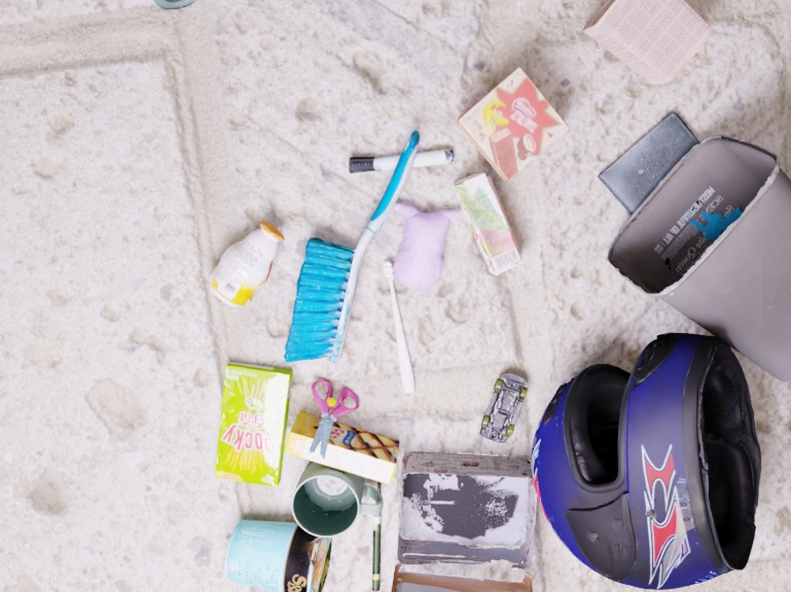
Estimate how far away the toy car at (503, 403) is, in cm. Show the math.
Edge pixels: (516, 374), (492, 441)
Physical size across the view ~ 9.1 cm
Apparent size = sqrt((516 - 492)**2 + (441 - 374)**2) = 71 px
Focal length ~ 940 px
Distance = focal length * physical size / apparent size = 940 * 9.1 / 71 = 120.5 cm
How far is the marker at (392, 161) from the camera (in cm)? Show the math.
Edge pixels: (348, 166), (454, 156)
Physical size across the view ~ 13.1 cm
Apparent size = sqrt((454 - 348)**2 + (166 - 156)**2) = 106 px
Distance = focal length * physical size / apparent size = 940 * 13.1 / 106 = 116.2 cm
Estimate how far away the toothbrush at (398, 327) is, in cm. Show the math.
Edge pixels: (388, 259), (410, 395)
Physical size across the view ~ 17.6 cm
Apparent size = sqrt((410 - 388)**2 + (395 - 259)**2) = 138 px
Distance = focal length * physical size / apparent size = 940 * 17.6 / 138 = 119.9 cm
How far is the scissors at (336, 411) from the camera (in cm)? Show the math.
Edge pixels: (326, 379), (324, 457)
Physical size across the view ~ 9.8 cm
Apparent size = sqrt((326 - 324)**2 + (457 - 379)**2) = 78 px
Distance = focal length * physical size / apparent size = 940 * 9.8 / 78 = 118.1 cm
